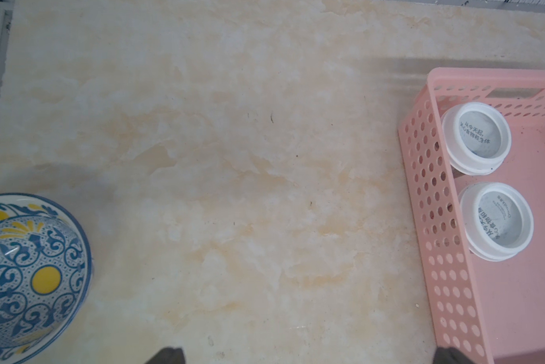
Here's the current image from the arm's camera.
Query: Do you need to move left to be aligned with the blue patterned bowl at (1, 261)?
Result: yes
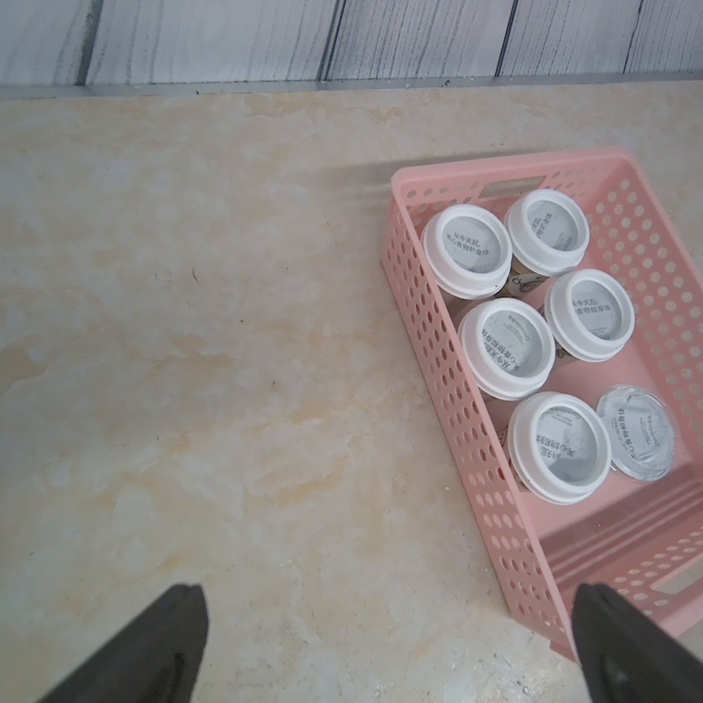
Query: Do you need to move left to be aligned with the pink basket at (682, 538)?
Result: no
